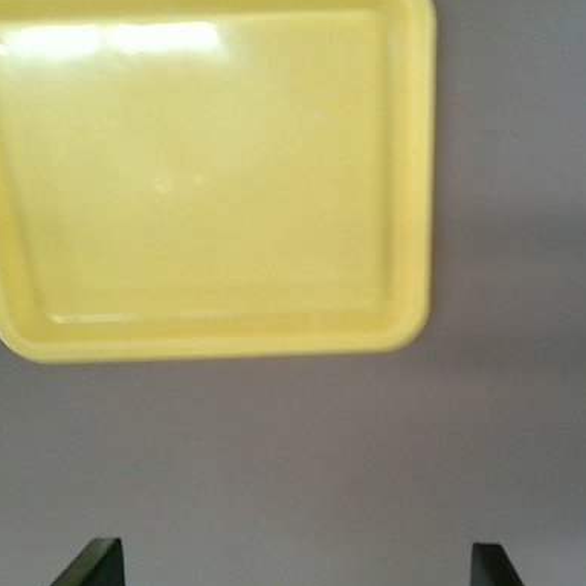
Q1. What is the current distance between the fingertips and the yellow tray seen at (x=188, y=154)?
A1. 348 mm.

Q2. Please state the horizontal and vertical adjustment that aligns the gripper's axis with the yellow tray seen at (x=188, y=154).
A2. Left by 100 mm / up by 163 mm.

